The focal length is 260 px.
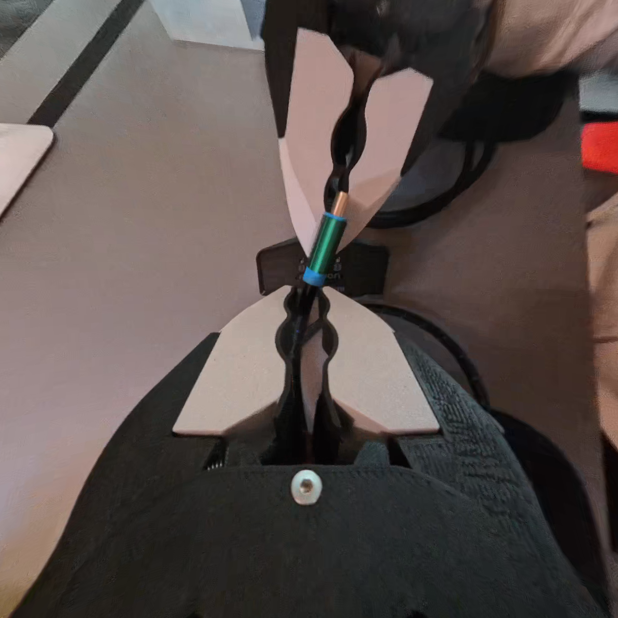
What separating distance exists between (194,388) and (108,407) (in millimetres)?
180

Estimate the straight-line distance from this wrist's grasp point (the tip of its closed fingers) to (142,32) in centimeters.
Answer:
50.6

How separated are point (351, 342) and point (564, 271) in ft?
0.642

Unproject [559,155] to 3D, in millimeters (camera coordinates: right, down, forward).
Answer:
(209, -128, 216)

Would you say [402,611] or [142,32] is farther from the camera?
[142,32]

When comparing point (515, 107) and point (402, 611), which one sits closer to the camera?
point (402, 611)

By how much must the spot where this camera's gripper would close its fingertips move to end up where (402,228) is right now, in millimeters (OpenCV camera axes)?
(78, -57, 70)

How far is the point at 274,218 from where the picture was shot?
0.771 feet

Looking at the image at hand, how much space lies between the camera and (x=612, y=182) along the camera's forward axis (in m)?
0.966

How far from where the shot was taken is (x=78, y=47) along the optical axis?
14.92 inches

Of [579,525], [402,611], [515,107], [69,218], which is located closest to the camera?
[402,611]

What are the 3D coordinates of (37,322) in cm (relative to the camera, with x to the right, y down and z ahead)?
(-24.2, 1.2, 23.1)

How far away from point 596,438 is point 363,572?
19.7 centimetres

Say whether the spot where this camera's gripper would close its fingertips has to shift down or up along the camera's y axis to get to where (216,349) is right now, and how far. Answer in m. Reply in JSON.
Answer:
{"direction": "down", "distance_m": 0.023}

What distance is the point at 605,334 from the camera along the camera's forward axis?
0.171 meters

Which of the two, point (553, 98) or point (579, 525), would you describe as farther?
point (553, 98)

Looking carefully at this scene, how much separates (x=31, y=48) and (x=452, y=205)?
2.138 ft

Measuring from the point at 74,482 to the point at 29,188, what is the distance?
0.317 meters

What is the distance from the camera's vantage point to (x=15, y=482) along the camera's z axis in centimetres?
18.8

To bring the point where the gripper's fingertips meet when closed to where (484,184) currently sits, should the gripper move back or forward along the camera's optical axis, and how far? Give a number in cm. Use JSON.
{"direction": "forward", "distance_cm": 7.4}

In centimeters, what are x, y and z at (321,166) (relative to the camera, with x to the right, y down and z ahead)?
(0.6, -6.5, 11.9)

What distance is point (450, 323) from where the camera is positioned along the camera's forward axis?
0.184 m

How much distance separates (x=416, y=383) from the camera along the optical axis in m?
0.075

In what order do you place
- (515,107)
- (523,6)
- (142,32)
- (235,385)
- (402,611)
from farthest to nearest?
1. (142,32)
2. (515,107)
3. (523,6)
4. (235,385)
5. (402,611)

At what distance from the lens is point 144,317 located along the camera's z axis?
21.9 cm

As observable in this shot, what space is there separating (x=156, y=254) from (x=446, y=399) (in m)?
0.256

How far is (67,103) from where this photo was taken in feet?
1.104
